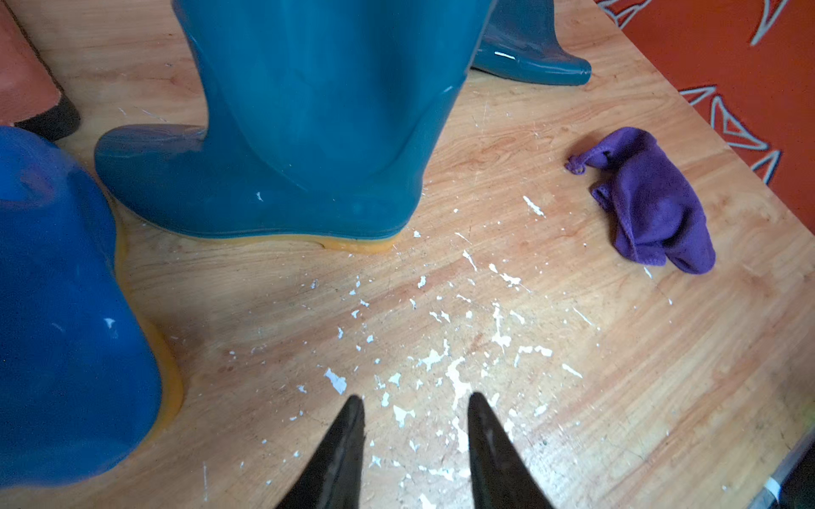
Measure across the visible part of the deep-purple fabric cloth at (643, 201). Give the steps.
Real size: about 16.5 cm
Opposite edges: (604, 138), (687, 272)
Apparent size = sqrt((687 - 604)^2 + (272 - 138)^2) = 158 px
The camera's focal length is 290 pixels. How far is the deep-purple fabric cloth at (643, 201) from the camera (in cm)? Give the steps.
Distance = focal length * real size / apparent size = 290 * 16.5 / 158 = 30.3 cm
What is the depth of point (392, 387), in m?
0.221
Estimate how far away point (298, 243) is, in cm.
25.1
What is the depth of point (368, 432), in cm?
20.7
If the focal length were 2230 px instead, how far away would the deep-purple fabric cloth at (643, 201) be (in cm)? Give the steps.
Distance = focal length * real size / apparent size = 2230 * 16.5 / 158 = 232.9 cm
